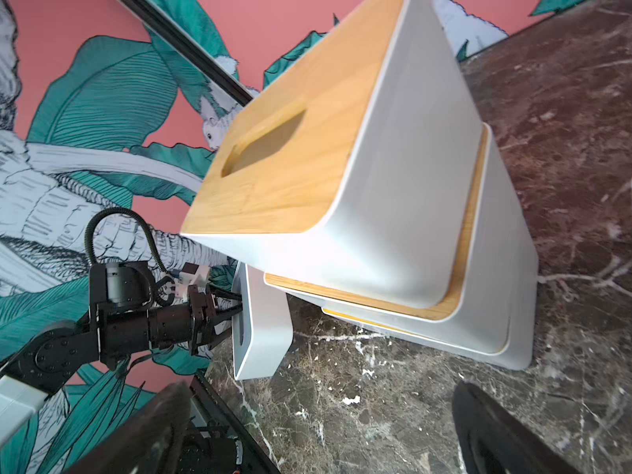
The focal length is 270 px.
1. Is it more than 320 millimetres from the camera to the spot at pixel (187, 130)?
Yes.
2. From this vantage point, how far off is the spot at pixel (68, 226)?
Judging by eye, the spot at pixel (68, 226) is 564 millimetres from the camera.
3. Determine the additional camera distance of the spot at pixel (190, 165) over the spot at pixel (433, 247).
Depth-wise, the spot at pixel (190, 165) exceeds the spot at pixel (433, 247) by 595 millimetres.
